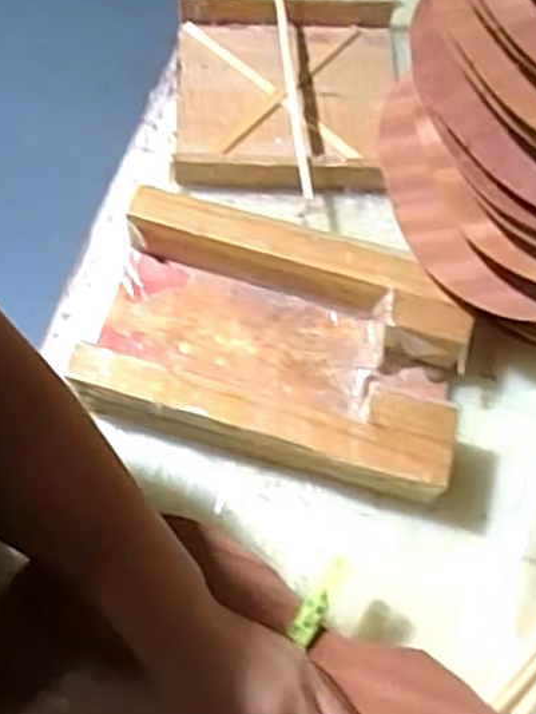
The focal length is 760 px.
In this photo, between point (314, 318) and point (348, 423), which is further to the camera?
point (314, 318)

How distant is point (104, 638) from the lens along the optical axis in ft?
1.459

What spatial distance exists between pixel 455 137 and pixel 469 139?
1.1 cm

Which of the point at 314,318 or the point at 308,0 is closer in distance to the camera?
the point at 314,318

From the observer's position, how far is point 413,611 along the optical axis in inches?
20.87

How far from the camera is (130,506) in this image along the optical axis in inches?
16.13

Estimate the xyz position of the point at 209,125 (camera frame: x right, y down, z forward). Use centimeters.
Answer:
(-5.3, -20.9, 68.2)

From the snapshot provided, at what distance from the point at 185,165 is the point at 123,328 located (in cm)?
15.2

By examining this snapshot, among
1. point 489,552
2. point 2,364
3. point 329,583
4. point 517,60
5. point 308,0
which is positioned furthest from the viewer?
point 308,0

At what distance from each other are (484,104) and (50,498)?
35.1 cm

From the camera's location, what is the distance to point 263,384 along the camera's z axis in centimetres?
58.0

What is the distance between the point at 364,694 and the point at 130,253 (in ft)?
1.216

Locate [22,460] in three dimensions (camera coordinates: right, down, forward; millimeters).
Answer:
(-127, 53, 393)

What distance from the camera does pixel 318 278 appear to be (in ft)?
1.900

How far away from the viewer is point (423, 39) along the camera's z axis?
511mm

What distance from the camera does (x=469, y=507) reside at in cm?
56.1

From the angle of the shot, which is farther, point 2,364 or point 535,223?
point 535,223

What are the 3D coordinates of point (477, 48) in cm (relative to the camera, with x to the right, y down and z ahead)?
(12.5, -18.3, 44.6)

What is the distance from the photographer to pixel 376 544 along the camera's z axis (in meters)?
0.551

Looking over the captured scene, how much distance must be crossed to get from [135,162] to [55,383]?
331 millimetres

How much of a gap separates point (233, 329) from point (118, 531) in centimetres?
22.7

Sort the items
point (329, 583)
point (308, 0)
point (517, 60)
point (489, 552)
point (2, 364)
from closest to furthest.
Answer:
point (2, 364), point (517, 60), point (329, 583), point (489, 552), point (308, 0)

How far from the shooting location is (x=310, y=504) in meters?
0.559
